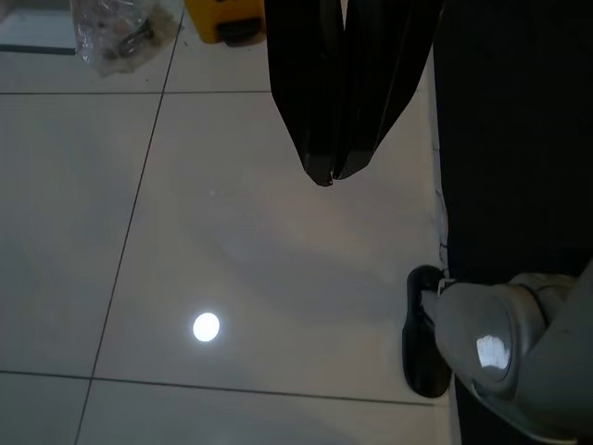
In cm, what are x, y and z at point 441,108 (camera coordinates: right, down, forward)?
(26.3, -20.0, 68.3)

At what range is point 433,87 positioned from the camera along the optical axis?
0.696 metres

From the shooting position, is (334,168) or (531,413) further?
(531,413)

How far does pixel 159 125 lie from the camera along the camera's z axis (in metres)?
0.733

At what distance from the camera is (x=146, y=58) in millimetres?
782

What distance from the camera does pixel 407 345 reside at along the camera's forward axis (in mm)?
553

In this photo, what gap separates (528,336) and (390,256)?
0.402 metres

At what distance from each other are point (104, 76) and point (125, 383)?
1.989ft

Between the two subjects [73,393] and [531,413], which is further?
[73,393]

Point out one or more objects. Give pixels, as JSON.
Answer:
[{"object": "tiled floor", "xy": [186, 233]}]

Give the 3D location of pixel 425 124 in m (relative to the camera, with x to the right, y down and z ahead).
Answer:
(0.232, -0.167, 0.676)

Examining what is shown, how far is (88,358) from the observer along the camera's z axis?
61.3 centimetres

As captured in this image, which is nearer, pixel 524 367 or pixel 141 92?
pixel 524 367

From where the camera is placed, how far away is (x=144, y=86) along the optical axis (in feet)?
2.506

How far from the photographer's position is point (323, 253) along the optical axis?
62.7cm

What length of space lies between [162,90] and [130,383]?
21.47 inches

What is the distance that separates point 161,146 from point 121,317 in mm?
319

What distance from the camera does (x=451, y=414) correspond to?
54.7 centimetres
